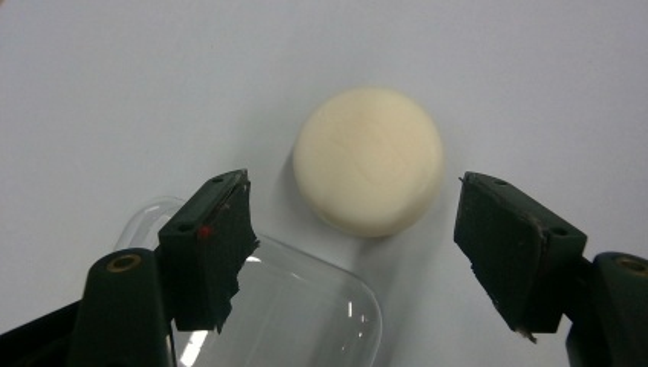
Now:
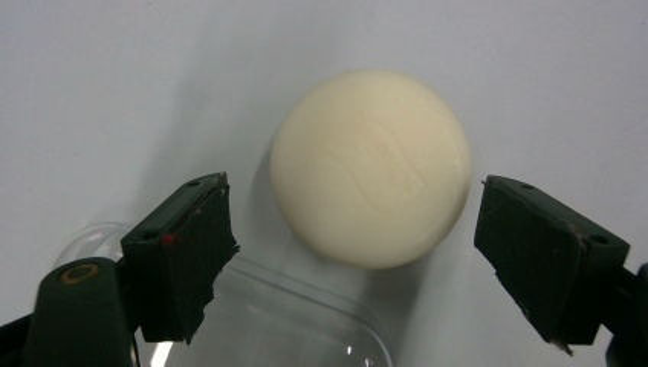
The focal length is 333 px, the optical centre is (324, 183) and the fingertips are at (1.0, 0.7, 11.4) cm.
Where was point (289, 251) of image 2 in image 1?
[307, 225]
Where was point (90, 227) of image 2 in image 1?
[152, 200]
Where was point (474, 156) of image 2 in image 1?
[450, 156]
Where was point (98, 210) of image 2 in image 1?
[159, 188]
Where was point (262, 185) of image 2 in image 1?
[289, 170]
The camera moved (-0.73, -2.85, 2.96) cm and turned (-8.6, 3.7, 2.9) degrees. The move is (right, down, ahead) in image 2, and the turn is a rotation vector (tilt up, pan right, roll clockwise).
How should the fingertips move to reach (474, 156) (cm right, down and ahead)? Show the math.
Same point in image 1: (450, 156)
Lens distortion: small
With the camera's turn undone = (450, 156) rotated by (8.6, -3.7, -2.9) degrees = (426, 100)
Parallax in y = 100 − 156 = -56 px
Pixels from centre = 100 − 183 = -83 px
Depth = (focal length × move down − pixels from centre × move ahead) / parallax = (333 × (-2.85) − (-83) × 2.96) / (-56) = (-949.05 − (-245.68)) / (-56) = -703.37 / (-56) = 12.6 cm
Right of the camera = (x − centre x) × depth / focal length = (474 − 324) × 12.6 / 333 = 5.7 cm
Down from the camera = (y − centre y) × depth / focal length = (156 − 183) × 12.6 / 333 = -1.0 cm
Offset = (right, down, depth) − fingertips = (5.7, -1.0, 12.6) − (1.0, 0.7, 11.4) = (4.7, -1.7, 1.2) cm
Between the fingers? no
